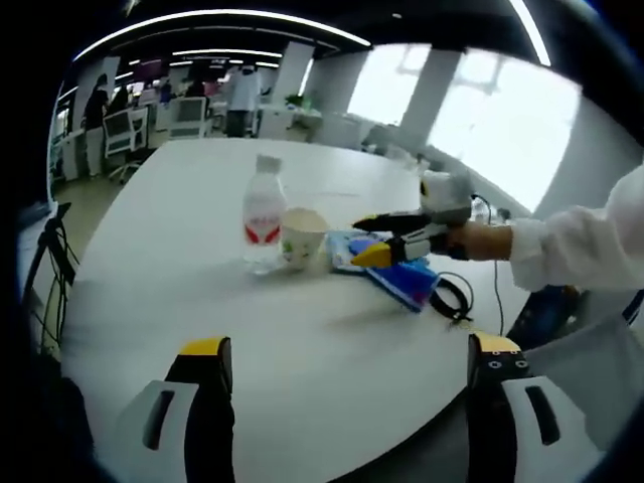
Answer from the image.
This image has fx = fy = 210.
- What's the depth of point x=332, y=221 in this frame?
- 0.484 m
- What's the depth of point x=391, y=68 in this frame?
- 2.776 m
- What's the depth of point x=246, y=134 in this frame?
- 2.334 m
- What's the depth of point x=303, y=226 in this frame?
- 0.318 m
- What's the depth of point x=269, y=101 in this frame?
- 4.251 m
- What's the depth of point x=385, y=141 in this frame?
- 2.347 m
